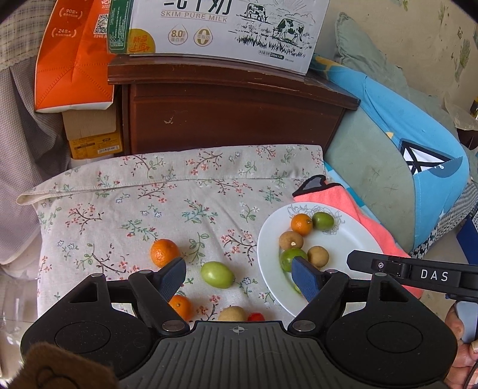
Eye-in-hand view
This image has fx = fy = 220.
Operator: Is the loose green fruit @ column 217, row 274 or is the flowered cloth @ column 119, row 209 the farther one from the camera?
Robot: The flowered cloth is more distant.
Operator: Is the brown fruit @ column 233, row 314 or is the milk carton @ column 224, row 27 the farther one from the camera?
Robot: The milk carton is more distant.
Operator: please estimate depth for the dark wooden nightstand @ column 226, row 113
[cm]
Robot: Looks like 34.7cm.
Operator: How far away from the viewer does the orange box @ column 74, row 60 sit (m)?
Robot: About 0.250m.
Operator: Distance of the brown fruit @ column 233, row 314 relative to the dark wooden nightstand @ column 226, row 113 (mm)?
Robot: About 298mm.
